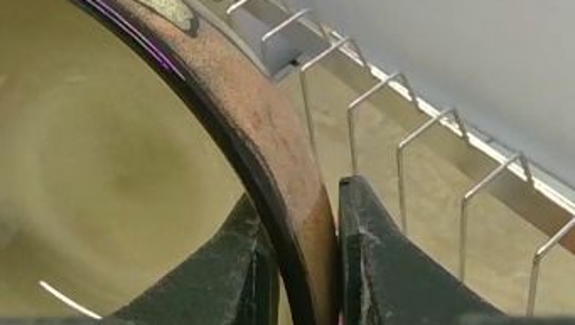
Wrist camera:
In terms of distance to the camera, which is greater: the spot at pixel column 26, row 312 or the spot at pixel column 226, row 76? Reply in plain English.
the spot at pixel column 26, row 312

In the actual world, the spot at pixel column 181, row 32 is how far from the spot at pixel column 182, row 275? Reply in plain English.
The distance is about 3.6 cm.

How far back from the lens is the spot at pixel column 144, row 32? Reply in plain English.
The camera is 9.9 cm from the spot at pixel column 144, row 32.

